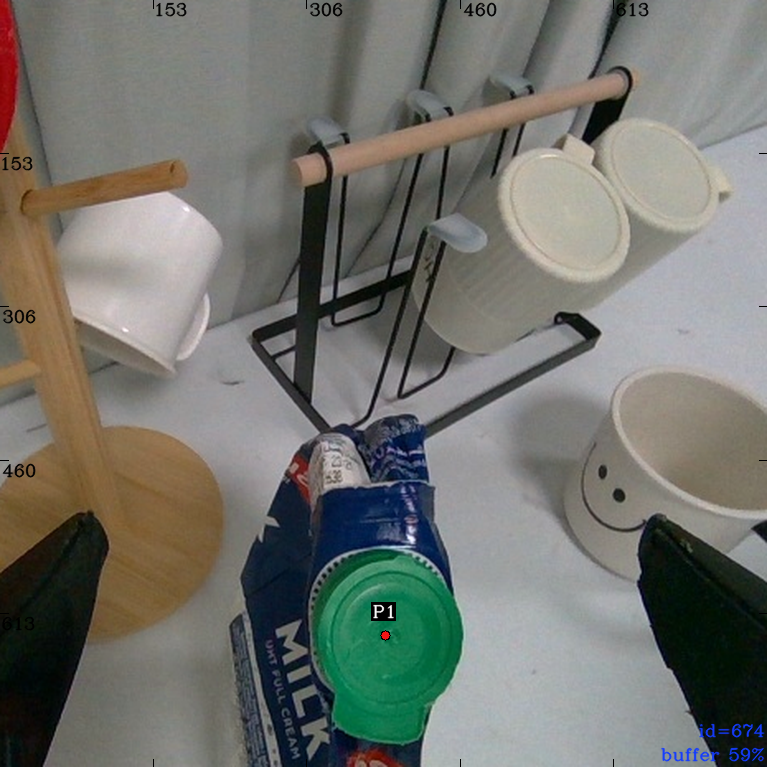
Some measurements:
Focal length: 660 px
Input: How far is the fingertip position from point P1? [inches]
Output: Distance is 1.6 inches.
